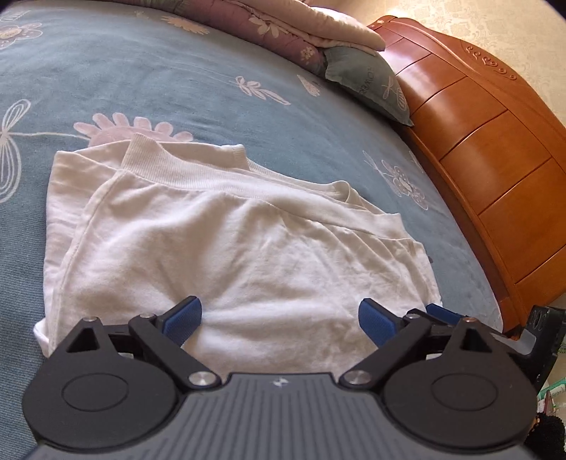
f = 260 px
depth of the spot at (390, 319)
109mm

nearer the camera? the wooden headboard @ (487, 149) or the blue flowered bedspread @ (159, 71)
The blue flowered bedspread

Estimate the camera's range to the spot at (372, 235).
297mm

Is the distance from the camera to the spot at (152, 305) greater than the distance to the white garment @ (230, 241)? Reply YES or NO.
NO

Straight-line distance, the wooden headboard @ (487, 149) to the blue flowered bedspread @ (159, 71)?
980mm

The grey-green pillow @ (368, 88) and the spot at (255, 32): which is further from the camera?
The grey-green pillow @ (368, 88)

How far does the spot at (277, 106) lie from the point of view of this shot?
422mm

